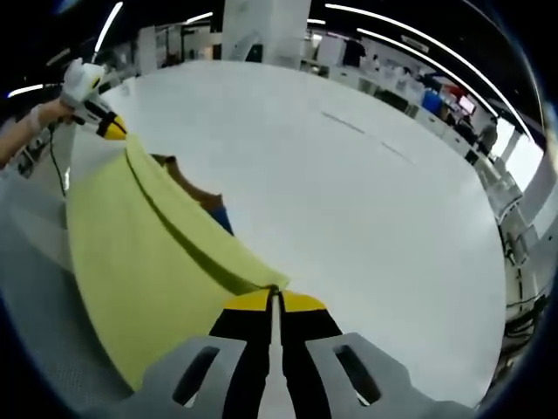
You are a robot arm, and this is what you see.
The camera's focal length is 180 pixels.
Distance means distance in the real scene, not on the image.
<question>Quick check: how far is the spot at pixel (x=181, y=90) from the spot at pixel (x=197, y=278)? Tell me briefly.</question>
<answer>Around 67.5 cm.</answer>
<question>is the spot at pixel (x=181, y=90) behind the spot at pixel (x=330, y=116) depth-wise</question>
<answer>Yes.</answer>
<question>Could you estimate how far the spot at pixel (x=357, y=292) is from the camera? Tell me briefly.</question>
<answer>Looks like 15.6 cm.</answer>
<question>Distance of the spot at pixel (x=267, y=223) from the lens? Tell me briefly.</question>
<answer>Estimated at 19.7 cm.</answer>
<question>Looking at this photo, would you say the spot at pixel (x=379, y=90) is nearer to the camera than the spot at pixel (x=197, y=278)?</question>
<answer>No.</answer>
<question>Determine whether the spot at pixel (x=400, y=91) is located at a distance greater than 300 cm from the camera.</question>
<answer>No.</answer>
